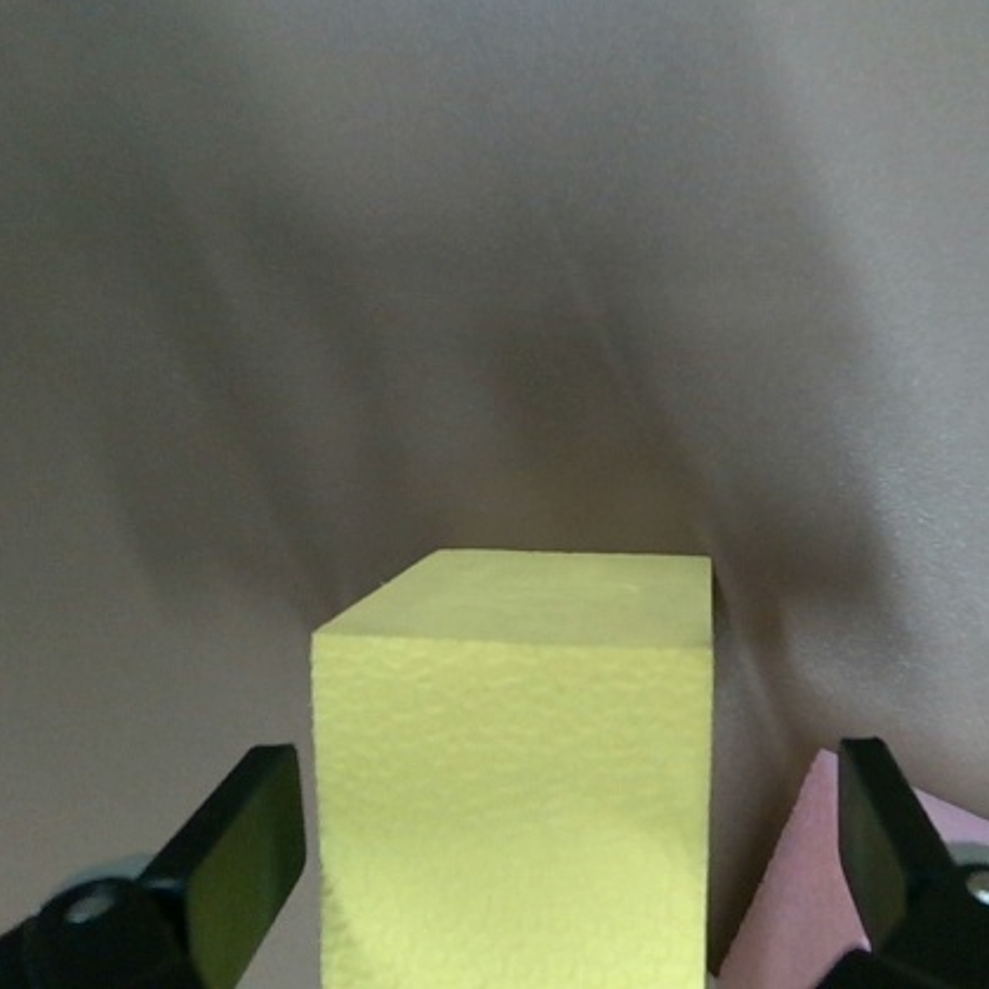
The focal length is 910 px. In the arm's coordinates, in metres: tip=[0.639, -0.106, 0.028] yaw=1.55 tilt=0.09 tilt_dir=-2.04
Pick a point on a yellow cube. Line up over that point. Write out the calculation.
Yellow cube: pixel (514, 764)
Going straight down, the gripper lands at: (571, 759)
Error right in the image ≈ -0.001 m
Error up in the image ≈ 0.018 m
Image right, in the arm's axes = (cos(yaw), sin(yaw)) = (cos(1.55), sin(1.55)) = (0.021, 1.000)
Image up, in the arm's axes = (-sin(yaw), cos(yaw)) = (-1.000, 0.021)
Move = error right × image right + error up × image up = -0.001 × (0.021, 1.000) + 0.018 × (-1.000, 0.021) = (-0.018, -0.001) m
Goal = tip + move = (0.639, -0.106) + (-0.018, -0.001) = (0.621, -0.107) m
Length of the move = √((-0.018)² + (-0.001)²) = 0.018 m
Lined up before moving (within 0.02 m)? 0.018 < 0.02, so yes
